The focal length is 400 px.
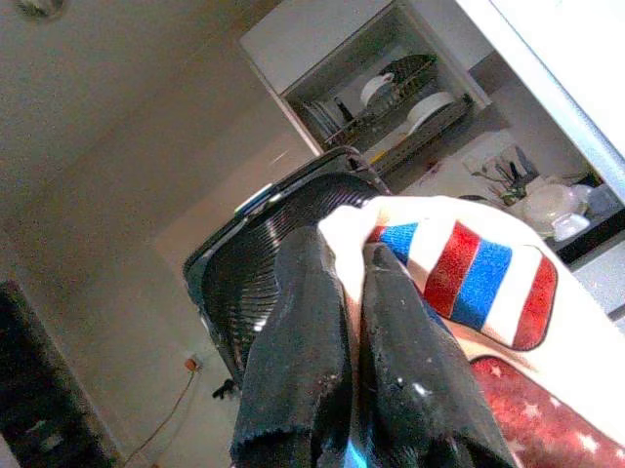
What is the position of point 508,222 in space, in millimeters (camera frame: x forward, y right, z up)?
(107, 53, 2)

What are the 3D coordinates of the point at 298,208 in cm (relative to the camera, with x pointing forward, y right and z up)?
(85.7, -3.0, 4.5)

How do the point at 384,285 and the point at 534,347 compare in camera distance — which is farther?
the point at 534,347

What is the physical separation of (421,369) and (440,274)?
0.155 feet

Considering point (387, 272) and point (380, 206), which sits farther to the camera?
point (380, 206)

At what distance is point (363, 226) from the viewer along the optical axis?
0.311 feet

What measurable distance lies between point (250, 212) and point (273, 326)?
85.3cm

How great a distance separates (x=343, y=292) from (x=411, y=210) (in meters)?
0.04

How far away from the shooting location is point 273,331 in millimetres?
63

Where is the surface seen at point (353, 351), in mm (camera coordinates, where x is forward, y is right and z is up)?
(69, 7, -21)

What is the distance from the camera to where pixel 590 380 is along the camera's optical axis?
91mm

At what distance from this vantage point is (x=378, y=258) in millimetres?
83

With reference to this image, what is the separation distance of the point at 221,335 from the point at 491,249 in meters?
0.86

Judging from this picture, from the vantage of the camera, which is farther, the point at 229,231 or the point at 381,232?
the point at 229,231

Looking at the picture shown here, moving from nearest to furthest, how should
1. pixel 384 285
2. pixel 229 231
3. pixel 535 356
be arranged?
pixel 384 285
pixel 535 356
pixel 229 231

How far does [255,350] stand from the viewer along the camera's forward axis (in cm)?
6.3

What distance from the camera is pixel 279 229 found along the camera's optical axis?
0.86 metres

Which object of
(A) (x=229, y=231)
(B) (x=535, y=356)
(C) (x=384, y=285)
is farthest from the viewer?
(A) (x=229, y=231)

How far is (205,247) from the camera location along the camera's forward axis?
96.3cm

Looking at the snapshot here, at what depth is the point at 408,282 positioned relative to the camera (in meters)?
0.07

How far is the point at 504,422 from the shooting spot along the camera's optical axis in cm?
8.8

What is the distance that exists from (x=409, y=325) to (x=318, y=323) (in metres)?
0.01

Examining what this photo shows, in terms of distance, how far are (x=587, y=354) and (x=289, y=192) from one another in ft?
2.62
